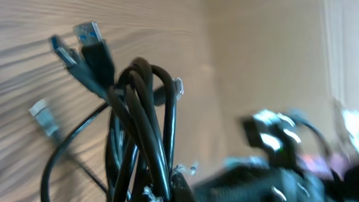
Input: If you measured from the camera, would the spot at pixel (8, 156) or the spot at pixel (95, 138) be closer?
Output: The spot at pixel (8, 156)
Input: If you measured from the camera, would the spot at pixel (193, 33) or the spot at pixel (75, 29) be closer?
Output: The spot at pixel (75, 29)
Input: If you measured from the camera, would the spot at pixel (163, 48) or the spot at pixel (191, 146) be closer?
Output: The spot at pixel (163, 48)
Input: What distance is the spot at pixel (128, 58) from the camera at, in inches?
Output: ~11.4 inches
